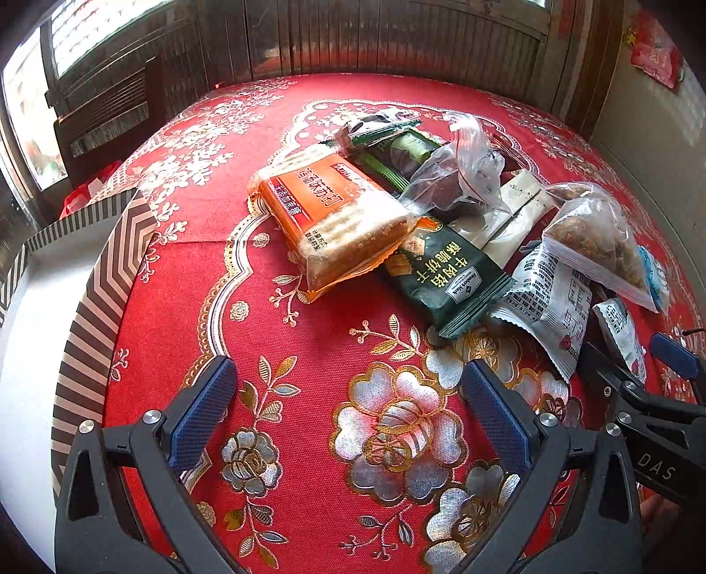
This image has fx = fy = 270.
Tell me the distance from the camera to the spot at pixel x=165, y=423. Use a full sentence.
The spot at pixel x=165, y=423 lies at roughly 2.5 inches from the camera.

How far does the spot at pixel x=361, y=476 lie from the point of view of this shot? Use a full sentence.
The z-distance from the camera to the spot at pixel x=361, y=476 is 3.5 inches.

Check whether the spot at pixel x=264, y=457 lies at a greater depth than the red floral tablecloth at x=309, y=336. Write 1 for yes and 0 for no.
0

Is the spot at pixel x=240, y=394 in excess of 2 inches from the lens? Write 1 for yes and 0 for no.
1

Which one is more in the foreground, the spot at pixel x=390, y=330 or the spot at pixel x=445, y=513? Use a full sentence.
Between the spot at pixel x=390, y=330 and the spot at pixel x=445, y=513, the one more in the foreground is the spot at pixel x=445, y=513.

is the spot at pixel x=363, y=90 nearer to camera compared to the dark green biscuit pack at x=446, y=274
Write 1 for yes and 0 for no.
0

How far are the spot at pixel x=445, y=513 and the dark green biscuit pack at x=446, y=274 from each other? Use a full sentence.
A string stretched from the spot at pixel x=445, y=513 to the dark green biscuit pack at x=446, y=274 would measure 4.4 inches.

